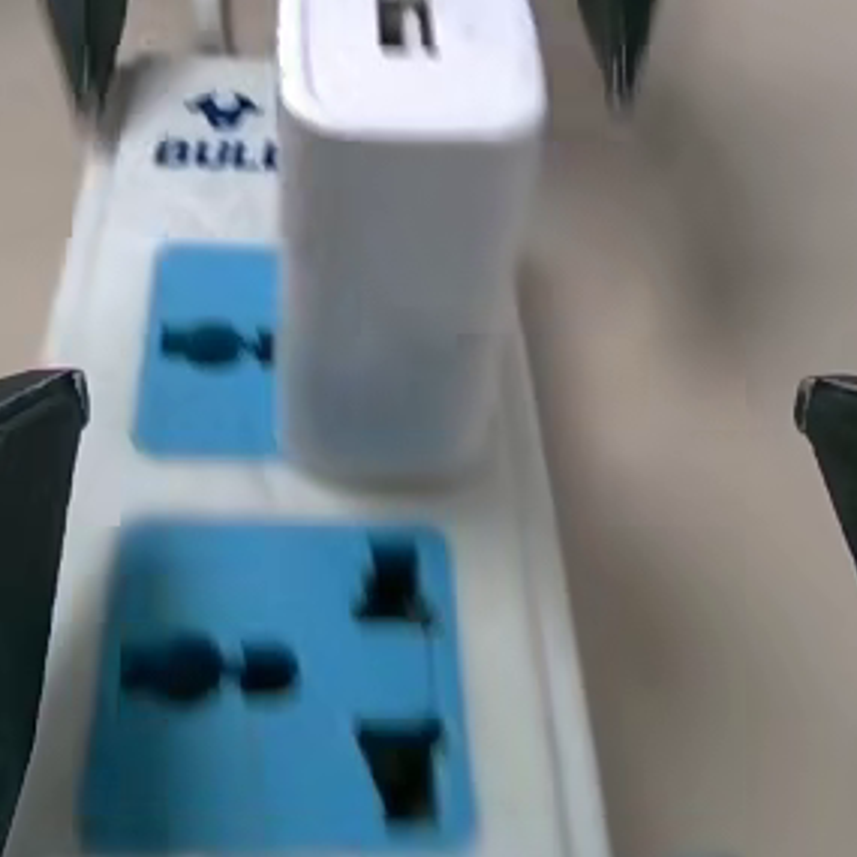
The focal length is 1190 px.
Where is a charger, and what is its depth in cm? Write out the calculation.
Position in the image: (410, 52)
Edges: (281, 198), (530, 198)
Span in pixels = 530 − 281 = 249 px
Physical span ≈ 2.2 cm
Distance from the camera = focal length × physical span / span in pixels = 1190 × 2.2 / 249 = 10.5 cm
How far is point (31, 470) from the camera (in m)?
0.092
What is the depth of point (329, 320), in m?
0.110
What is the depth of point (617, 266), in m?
0.199
